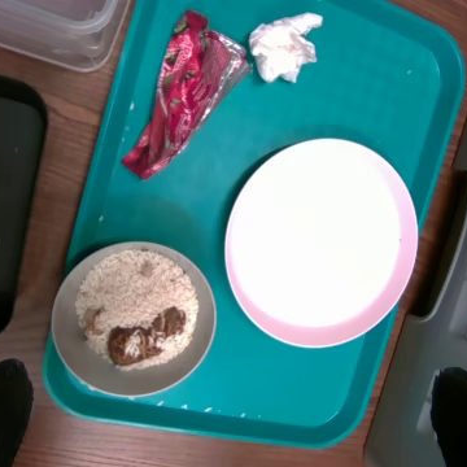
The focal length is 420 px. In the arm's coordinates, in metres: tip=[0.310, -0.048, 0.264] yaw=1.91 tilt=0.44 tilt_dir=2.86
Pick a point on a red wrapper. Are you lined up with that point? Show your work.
Red wrapper: at (204, 66)
Where the gripper would land: (150, 244)
Gap right in the picture ≈ 0.043 m
Gap up in the picture ≈ 0.139 m
Picture right, in the arm's axes = (cos(yaw), sin(yaw)) = (cos(1.91), sin(1.91)) = (-0.333, 0.943)
Picture up, in the arm's axes = (-sin(yaw), cos(yaw)) = (-0.943, -0.333)
Move = gap right × picture right + gap up × picture up = 0.043 × (-0.333, 0.943) + 0.139 × (-0.943, -0.333) = (-0.145, -0.006) m
Target = tip + move = (0.310, -0.048) + (-0.145, -0.006) = (0.165, -0.054) m
Length of the move = √((-0.145)² + (-0.006)²) = 0.145 m
Lined up (within 0.02 m)? 0.145 ≥ 0.02, so no
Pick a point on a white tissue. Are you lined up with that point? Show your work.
White tissue: at (282, 51)
Where the gripper would land: (150, 244)
Gap right in the picture ≈ 0.105 m
Gap up in the picture ≈ 0.155 m
Picture right, in the arm's axes = (cos(yaw), sin(yaw)) = (cos(1.91), sin(1.91)) = (-0.333, 0.943)
Picture up, in the arm's axes = (-sin(yaw), cos(yaw)) = (-0.943, -0.333)
Move = gap right × picture right + gap up × picture up = 0.105 × (-0.333, 0.943) + 0.155 × (-0.943, -0.333) = (-0.181, 0.047) m
Target = tip + move = (0.310, -0.048) + (-0.181, 0.047) = (0.129, -0.001) m
Length of the move = √((-0.181)² + 0.047²) = 0.187 m
Lined up (within 0.02 m)? 0.187 ≥ 0.02, so no
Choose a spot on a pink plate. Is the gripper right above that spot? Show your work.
Pink plate: at (319, 252)
Where the gripper would land: (150, 244)
Gap right in the picture ≈ 0.155 m
Gap up in the picture ≈ -0.013 m
Picture right, in the arm's axes = (cos(yaw), sin(yaw)) = (cos(1.91), sin(1.91)) = (-0.333, 0.943)
Picture up, in the arm's axes = (-sin(yaw), cos(yaw)) = (-0.943, -0.333)
Move = gap right × picture right + gap up × picture up = 0.155 × (-0.333, 0.943) + (-0.013) × (-0.943, -0.333) = (-0.039, 0.150) m
Target = tip + move = (0.310, -0.048) + (-0.039, 0.150) = (0.271, 0.102) m
Length of the move = √((-0.039)² + 0.150²) = 0.155 m
Lined up (within 0.02 m)? 0.155 ≥ 0.02, so no
